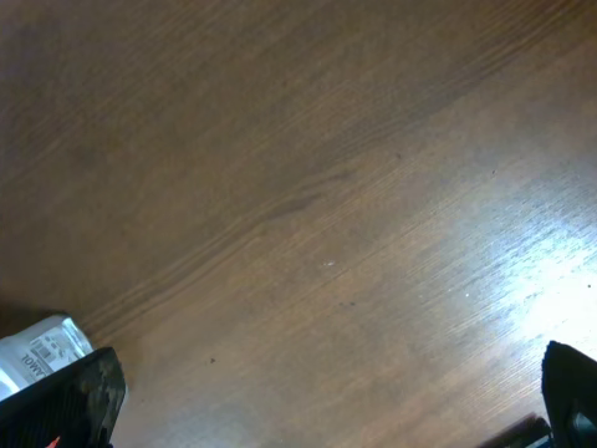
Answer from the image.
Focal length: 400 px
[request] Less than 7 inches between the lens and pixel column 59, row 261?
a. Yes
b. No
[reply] b
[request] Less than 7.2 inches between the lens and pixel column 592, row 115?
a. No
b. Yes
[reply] a
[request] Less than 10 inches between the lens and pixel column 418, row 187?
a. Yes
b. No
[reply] b
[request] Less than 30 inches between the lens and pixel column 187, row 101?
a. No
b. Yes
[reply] b
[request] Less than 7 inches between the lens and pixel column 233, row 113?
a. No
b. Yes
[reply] a
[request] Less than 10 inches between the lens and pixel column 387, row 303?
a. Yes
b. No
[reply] b
